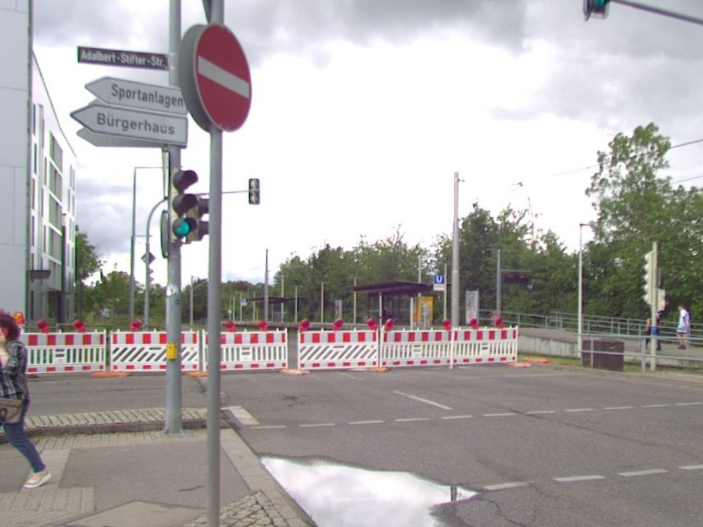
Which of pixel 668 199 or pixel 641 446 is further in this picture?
pixel 668 199

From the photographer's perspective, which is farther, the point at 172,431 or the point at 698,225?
the point at 698,225

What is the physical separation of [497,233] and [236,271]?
5787cm

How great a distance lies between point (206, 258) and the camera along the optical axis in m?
4.22

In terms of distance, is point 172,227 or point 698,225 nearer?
point 172,227

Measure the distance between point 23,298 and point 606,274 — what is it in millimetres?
32209

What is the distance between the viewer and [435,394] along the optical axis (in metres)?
14.6

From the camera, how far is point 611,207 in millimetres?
44844

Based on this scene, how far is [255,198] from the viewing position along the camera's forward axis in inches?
1137

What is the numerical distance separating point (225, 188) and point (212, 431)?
6001 mm

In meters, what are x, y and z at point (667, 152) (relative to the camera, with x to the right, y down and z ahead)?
(18.13, -6.19, 43.36)

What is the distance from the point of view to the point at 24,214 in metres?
28.4

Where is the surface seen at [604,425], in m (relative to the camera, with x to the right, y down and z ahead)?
(3.46, 2.15, 10.15)

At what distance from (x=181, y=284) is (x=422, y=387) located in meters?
8.04

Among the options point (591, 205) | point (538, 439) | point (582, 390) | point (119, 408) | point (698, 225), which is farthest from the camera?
point (591, 205)

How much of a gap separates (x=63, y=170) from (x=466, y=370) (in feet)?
211

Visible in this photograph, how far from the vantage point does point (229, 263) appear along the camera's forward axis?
14.4 ft

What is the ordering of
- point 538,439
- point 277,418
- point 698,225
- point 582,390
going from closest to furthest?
point 538,439 < point 277,418 < point 582,390 < point 698,225

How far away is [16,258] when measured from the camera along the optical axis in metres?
28.2

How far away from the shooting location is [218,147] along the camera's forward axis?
4350 millimetres

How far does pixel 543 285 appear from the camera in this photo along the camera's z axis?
50039mm

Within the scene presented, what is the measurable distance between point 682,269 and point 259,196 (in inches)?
902

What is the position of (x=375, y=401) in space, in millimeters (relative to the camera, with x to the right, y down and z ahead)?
(442, 2395, 13366)
